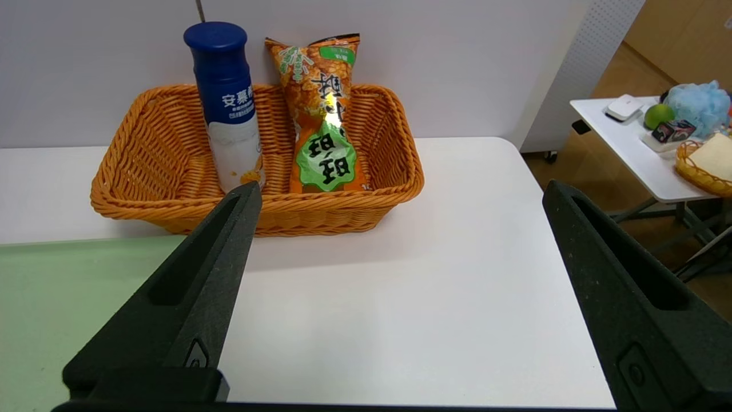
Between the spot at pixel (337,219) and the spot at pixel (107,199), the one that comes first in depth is the spot at pixel (107,199).
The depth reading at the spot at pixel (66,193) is 42.3 cm.
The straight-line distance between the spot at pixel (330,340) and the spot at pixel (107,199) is 22.2 cm.
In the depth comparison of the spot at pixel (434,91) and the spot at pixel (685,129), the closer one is the spot at pixel (434,91).
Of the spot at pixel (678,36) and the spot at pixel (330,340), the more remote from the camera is the spot at pixel (678,36).
